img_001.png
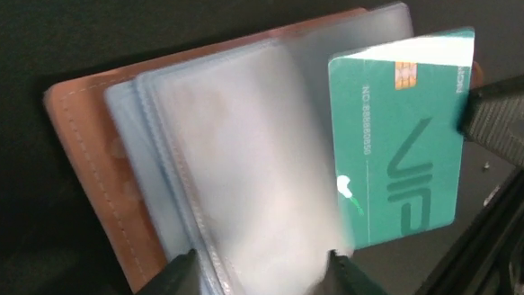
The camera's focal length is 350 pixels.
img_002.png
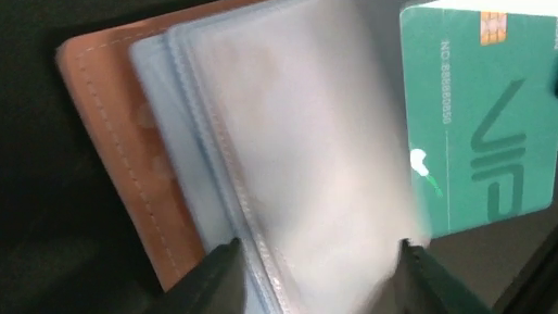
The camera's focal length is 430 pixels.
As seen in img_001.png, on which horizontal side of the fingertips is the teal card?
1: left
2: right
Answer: 2: right
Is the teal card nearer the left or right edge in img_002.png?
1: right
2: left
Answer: 1: right
